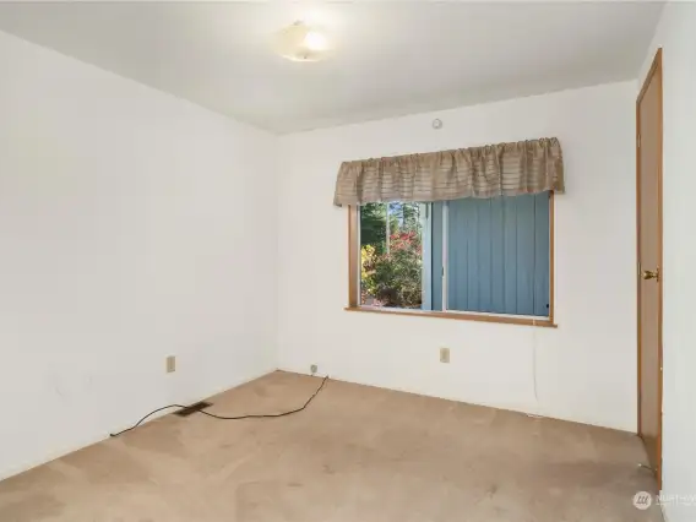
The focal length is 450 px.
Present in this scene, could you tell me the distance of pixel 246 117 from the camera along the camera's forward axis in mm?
3681

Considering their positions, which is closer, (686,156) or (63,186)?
(686,156)

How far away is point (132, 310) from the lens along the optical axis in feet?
9.62

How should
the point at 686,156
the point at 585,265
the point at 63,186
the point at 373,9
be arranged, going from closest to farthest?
the point at 686,156 < the point at 373,9 < the point at 63,186 < the point at 585,265

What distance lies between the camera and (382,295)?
4.40m

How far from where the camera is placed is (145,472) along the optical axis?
233 cm

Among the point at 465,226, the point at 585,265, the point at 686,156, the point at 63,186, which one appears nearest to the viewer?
the point at 686,156

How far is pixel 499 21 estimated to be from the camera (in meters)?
2.17

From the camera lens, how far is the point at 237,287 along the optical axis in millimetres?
3806

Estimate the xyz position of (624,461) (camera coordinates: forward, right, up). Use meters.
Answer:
(2.53, 1.51, -1.10)

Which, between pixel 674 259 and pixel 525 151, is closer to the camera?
pixel 674 259

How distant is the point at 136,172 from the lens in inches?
115

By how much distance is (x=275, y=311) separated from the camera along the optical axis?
4286mm

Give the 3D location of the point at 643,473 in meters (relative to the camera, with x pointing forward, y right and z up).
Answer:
(2.38, 1.52, -1.09)

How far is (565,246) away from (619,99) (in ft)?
3.25

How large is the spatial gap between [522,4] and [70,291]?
9.06 ft

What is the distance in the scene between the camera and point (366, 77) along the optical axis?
2.87 m

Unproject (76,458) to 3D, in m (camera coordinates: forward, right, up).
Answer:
(2.46, -1.51, -1.10)

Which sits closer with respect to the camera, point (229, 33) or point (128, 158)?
point (229, 33)

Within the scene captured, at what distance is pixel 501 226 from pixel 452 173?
173 cm

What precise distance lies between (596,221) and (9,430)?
365 cm

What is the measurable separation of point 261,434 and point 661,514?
6.84ft

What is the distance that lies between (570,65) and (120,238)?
294 centimetres
